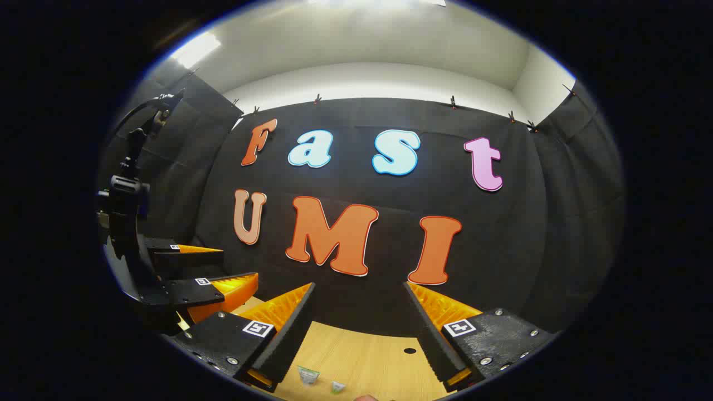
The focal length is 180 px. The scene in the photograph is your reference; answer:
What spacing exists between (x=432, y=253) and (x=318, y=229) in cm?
45.3

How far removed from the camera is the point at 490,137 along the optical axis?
0.616m

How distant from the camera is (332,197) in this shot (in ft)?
2.334

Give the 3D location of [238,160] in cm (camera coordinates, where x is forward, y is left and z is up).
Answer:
(91.1, 77.3, 32.6)

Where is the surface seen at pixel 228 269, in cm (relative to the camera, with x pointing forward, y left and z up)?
(78.2, 77.9, -43.3)

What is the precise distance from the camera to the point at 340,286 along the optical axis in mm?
657

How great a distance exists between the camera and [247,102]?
1083 millimetres

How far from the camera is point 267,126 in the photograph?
3.015 ft

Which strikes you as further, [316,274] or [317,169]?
[317,169]

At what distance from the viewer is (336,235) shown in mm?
677

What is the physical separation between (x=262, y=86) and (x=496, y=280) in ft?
6.759

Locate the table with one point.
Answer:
(367,356)

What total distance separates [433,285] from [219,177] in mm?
1404

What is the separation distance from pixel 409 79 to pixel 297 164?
88.1 cm

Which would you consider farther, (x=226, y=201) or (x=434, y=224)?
(x=226, y=201)

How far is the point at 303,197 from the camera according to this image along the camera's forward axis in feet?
2.407

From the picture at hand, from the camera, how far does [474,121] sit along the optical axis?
64.9cm
